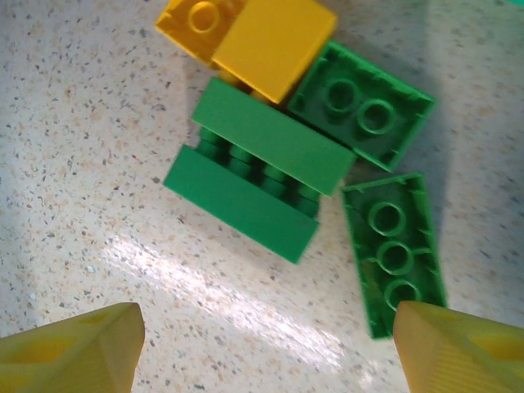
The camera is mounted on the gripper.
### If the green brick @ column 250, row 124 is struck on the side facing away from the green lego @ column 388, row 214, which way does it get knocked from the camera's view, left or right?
right

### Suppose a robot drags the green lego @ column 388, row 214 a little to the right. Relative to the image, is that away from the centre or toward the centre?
away from the centre

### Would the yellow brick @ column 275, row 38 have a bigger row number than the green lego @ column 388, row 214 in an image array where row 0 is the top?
no

